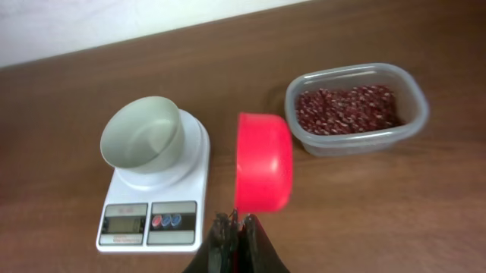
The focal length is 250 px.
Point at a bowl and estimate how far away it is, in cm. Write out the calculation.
Pixel: (345, 78)
Endpoints: (350, 65), (363, 153)
Apparent size = sqrt((363 - 350)^2 + (153 - 65)^2) = 89 px
True size: about 12.2 cm
Distance from the camera = focal length * true size / apparent size = 250 * 12.2 / 89 = 34.3 cm
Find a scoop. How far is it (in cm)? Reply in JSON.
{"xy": [266, 170], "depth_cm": 8.9}
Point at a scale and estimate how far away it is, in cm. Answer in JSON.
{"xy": [153, 214], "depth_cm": 34.1}
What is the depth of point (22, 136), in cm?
52.3
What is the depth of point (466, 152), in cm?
32.1
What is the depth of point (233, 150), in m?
0.395
